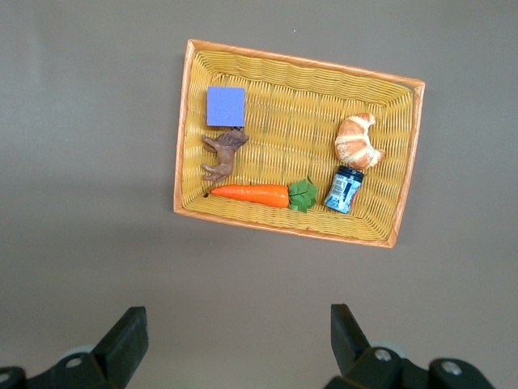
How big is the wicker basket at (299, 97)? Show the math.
Actual size ≈ 39.2 cm
Opposite edges: (179, 126), (412, 165)
Apparent size = √((412 - 179)² + (165 - 126)²) = 236 px
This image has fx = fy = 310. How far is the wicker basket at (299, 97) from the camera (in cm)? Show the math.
Distance = focal length × actual size / apparent size = 310 × 39.2 / 236 = 51.5 cm
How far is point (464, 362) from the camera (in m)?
0.096
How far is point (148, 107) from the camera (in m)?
0.567
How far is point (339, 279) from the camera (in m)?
0.617
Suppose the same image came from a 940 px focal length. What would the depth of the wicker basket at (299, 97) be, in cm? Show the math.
Distance = focal length × actual size / apparent size = 940 × 39.2 / 236 = 156.1 cm
